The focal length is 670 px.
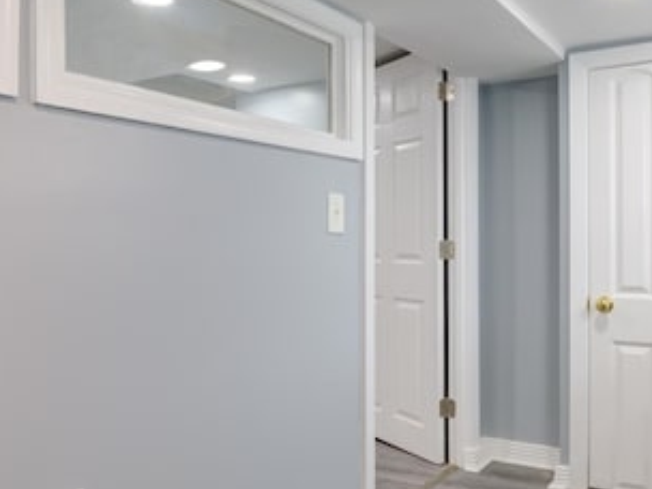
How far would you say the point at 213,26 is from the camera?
205cm

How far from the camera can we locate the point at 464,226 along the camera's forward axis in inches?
134

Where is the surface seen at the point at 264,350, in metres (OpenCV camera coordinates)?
(-0.18, 0.33, 2.14)

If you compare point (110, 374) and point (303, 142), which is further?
point (303, 142)

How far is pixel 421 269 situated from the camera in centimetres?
357

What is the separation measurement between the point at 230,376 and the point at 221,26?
1.05 m

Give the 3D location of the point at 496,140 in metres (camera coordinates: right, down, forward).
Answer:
(0.92, -0.56, 3.53)

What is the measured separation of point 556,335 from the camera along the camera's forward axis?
11.1ft

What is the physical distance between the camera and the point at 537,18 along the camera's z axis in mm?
2655

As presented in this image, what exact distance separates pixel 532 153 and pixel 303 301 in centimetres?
174

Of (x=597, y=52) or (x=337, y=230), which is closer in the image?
(x=337, y=230)

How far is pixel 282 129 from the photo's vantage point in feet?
7.20

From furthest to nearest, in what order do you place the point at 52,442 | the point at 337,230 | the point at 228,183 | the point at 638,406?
1. the point at 638,406
2. the point at 337,230
3. the point at 228,183
4. the point at 52,442

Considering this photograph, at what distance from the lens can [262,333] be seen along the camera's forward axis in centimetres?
213

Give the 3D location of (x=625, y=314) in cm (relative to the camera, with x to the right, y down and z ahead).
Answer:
(137, 32, 297)

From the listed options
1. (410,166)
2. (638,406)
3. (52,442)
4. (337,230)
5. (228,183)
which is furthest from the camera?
(410,166)

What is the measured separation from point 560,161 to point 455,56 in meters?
0.72

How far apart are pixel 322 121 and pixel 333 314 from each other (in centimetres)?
71

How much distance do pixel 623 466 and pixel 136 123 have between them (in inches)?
101

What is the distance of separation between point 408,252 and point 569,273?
0.90 metres

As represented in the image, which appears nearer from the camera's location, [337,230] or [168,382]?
[168,382]

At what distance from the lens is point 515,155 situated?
3.47 metres

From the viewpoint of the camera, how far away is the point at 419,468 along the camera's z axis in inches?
137
